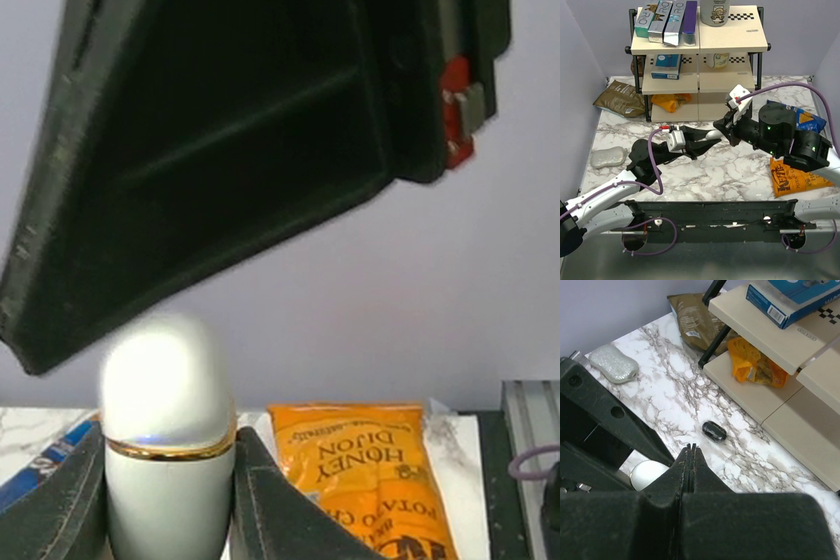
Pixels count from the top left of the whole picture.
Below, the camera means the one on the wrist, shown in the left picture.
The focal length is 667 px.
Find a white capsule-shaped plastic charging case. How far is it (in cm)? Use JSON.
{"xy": [161, 490], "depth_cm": 10.5}
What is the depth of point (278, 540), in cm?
8.5
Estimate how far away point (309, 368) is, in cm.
81.6
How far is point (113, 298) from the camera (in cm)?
12.4
